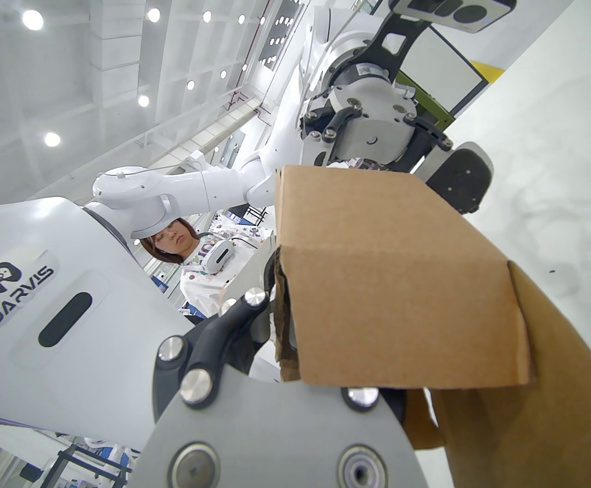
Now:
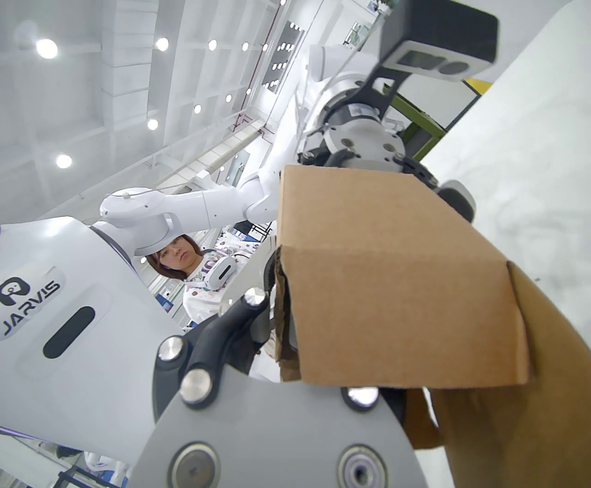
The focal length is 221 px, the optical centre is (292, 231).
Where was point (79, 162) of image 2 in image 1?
[68, 140]
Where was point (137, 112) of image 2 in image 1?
[127, 88]
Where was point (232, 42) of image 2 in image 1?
[228, 14]
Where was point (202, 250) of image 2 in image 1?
[198, 234]
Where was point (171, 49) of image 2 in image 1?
[163, 20]
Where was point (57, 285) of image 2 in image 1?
[50, 271]
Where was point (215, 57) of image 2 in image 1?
[209, 30]
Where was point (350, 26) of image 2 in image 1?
[353, 1]
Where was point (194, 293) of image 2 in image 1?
[191, 277]
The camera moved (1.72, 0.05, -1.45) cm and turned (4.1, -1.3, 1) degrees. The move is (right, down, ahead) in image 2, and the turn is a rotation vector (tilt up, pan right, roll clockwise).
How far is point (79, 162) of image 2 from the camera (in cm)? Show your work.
Same point in image 1: (68, 140)
Lens distortion: too large to triangulate
Depth by eye ≈ 376.1 cm
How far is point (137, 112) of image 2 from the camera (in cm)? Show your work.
Same point in image 1: (127, 88)
Lens distortion: too large to triangulate
Depth by eye ≈ 428.6 cm
